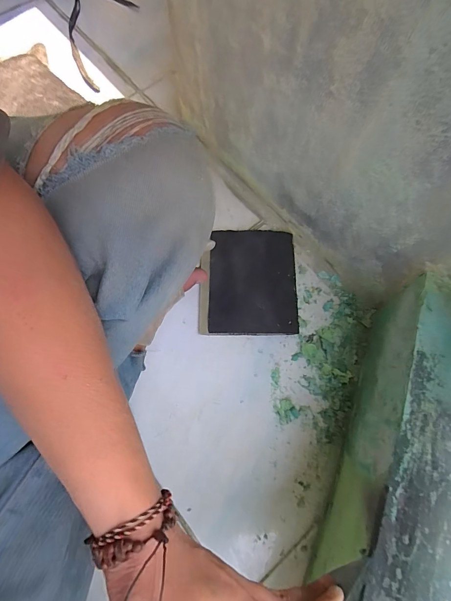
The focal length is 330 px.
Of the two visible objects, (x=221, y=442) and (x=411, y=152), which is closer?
(x=411, y=152)

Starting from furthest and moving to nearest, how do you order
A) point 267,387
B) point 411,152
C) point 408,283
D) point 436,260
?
point 267,387, point 408,283, point 436,260, point 411,152

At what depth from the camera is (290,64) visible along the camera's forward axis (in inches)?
11.08

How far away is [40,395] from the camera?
17.4 cm

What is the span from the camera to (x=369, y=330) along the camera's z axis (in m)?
0.403

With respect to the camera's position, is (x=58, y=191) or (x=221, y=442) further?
(x=221, y=442)

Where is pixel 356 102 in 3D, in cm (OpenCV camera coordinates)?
(10.2, -15.4, 25.6)

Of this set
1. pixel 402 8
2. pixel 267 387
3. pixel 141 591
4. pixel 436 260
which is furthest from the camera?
pixel 267 387

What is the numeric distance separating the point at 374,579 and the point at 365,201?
301 millimetres

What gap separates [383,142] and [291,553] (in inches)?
15.32

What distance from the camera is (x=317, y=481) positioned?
13.81 inches

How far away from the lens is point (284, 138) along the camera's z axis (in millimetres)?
339

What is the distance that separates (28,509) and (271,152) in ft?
1.316

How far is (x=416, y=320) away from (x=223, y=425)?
0.224 m

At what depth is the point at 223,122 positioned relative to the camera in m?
0.410

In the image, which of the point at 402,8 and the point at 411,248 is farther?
the point at 411,248

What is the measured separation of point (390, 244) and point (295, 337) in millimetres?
148

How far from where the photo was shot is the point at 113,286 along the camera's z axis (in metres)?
0.209

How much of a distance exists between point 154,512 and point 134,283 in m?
0.133

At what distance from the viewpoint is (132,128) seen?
0.205m

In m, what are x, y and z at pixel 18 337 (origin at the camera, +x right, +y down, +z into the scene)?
(-0.105, 0.019, 0.168)

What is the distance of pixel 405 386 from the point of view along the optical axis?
10.79 inches

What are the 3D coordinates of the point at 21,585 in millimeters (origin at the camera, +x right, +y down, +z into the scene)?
(-136, 190, 220)
